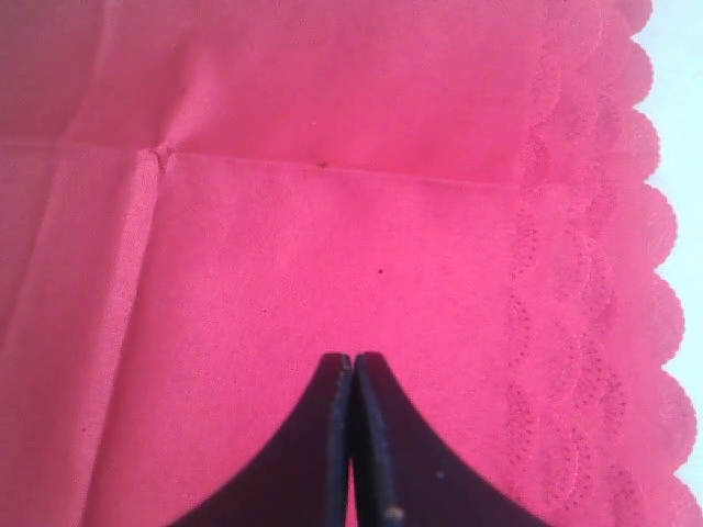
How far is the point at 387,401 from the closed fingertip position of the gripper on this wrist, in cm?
2.8

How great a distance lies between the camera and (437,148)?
233 mm

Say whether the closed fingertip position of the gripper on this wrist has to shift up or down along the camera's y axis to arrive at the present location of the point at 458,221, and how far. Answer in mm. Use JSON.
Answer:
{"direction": "up", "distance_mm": 42}

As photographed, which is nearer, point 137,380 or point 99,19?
point 137,380

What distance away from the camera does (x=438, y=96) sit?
239 millimetres

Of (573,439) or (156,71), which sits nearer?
(573,439)

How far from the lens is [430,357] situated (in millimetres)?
212

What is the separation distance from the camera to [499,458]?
19.9 cm

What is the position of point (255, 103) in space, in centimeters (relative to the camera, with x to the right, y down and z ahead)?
(-4.4, -6.4, 25.2)

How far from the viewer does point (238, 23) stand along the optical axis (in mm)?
266

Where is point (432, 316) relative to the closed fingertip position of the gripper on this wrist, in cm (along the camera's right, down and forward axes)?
(3.1, -0.4, 9.6)

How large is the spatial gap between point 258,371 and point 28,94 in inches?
7.07

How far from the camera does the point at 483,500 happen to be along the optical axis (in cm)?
6.6

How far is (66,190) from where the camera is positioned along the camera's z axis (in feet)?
0.822

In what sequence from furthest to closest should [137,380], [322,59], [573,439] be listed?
[322,59], [137,380], [573,439]

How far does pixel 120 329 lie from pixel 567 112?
0.681 feet

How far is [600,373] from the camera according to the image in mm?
203

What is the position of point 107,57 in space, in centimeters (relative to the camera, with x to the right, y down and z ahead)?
(-11.9, -9.0, 26.8)

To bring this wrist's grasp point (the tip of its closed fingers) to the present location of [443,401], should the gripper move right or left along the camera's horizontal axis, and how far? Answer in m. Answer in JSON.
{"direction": "right", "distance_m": 0.034}

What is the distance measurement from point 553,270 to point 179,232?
15.7 centimetres

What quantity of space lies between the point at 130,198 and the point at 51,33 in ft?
0.342

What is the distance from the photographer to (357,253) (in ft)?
0.740

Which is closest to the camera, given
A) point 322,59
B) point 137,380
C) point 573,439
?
point 573,439

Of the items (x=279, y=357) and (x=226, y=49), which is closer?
(x=279, y=357)

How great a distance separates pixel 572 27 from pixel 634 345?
0.444ft

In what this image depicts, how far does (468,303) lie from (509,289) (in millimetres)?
17

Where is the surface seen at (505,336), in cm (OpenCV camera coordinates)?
(6.1, 3.7, 21.1)
